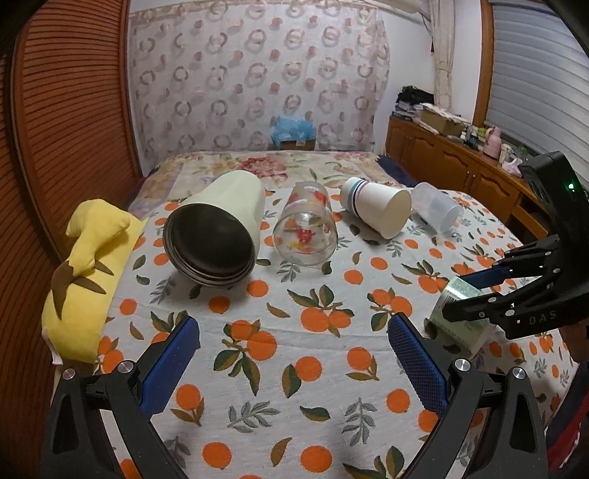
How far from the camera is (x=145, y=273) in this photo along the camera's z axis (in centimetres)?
22.9

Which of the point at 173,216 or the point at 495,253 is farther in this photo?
the point at 495,253

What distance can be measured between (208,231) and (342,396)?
8.23 inches

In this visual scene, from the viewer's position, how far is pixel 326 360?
16.8 centimetres

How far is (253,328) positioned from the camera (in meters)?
0.19

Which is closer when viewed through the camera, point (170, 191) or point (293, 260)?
point (293, 260)

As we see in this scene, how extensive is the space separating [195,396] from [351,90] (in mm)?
2317

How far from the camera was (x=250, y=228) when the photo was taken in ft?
0.64

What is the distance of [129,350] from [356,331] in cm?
20.8

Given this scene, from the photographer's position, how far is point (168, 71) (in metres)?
1.40

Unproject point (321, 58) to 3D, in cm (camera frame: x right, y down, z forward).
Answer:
(23.0, -159.3, 160.8)

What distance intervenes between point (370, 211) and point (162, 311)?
261mm

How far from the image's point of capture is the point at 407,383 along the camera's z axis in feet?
0.49

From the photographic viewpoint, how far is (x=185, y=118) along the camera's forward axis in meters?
1.71

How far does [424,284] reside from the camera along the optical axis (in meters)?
0.23

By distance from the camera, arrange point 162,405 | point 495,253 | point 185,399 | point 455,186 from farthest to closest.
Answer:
point 455,186 > point 495,253 > point 185,399 > point 162,405

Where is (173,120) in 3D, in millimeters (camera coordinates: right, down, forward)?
(-1064, -1064, 1699)

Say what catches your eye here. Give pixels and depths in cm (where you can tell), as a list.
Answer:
- cream tumbler (222, 227): 25.1 cm
- printed glass (306, 230)
- green cup (461, 335): 15.4 cm
- white paper cup (378, 211): 27.0 cm
- clear plastic cup (438, 211)
- yellow plush (89, 265)
